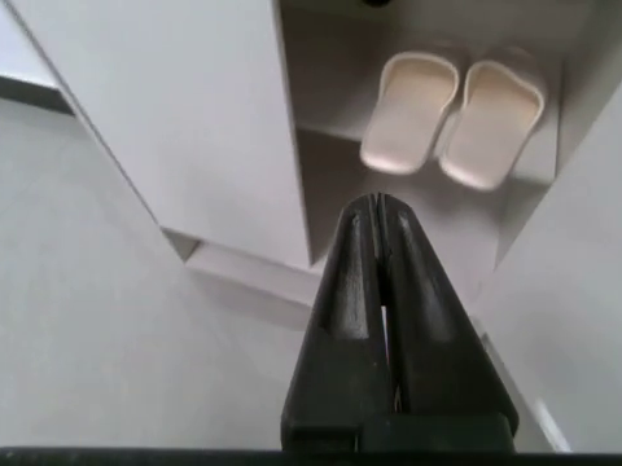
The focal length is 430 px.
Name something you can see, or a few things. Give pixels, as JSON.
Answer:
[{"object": "cream slippers", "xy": [490, 127]}]

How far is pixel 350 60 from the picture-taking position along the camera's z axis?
1.889 feet

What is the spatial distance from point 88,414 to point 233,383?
0.25 m

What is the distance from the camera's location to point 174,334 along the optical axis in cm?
80.7

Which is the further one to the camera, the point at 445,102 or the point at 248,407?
the point at 248,407

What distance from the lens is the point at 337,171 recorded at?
30.35 inches

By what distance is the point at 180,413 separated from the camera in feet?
2.41

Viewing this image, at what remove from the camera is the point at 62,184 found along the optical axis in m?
1.06

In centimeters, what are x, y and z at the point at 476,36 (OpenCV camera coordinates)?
(21.5, -25.6, 53.1)

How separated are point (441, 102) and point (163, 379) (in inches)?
25.44

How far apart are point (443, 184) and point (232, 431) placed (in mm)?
546

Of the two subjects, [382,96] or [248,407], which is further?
[248,407]

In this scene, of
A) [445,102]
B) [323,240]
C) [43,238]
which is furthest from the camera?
[43,238]

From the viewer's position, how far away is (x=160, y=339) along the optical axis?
80.4 cm

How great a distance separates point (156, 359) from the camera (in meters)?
0.79

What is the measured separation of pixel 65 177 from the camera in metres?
1.06

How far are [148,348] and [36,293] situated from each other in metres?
0.29

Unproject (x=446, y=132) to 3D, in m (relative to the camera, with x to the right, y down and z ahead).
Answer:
(0.158, -0.117, 0.481)
